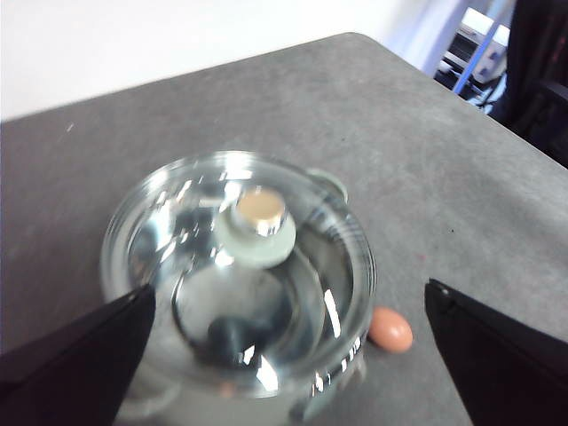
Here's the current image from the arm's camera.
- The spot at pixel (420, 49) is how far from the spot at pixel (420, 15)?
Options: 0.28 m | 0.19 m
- 0.19 m
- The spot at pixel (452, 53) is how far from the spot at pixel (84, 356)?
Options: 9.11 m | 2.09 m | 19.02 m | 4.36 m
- 2.09 m
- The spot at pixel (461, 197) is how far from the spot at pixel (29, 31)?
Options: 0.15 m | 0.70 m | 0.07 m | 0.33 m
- 0.70 m
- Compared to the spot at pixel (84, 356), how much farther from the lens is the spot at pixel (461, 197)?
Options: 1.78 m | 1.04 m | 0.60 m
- 0.60 m
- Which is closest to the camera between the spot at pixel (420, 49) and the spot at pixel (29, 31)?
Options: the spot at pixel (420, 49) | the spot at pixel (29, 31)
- the spot at pixel (29, 31)
